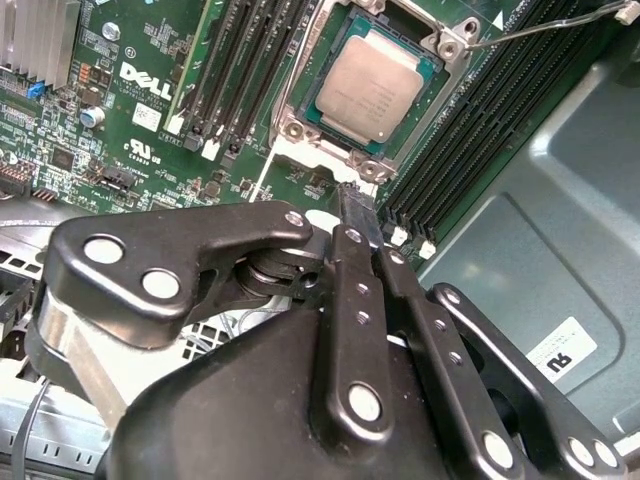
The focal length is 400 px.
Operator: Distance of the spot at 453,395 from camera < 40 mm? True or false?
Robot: false
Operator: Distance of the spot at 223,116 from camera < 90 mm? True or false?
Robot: false
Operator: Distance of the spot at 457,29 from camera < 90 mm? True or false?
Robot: false
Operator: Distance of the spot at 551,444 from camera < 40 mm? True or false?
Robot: false
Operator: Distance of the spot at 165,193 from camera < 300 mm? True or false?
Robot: true
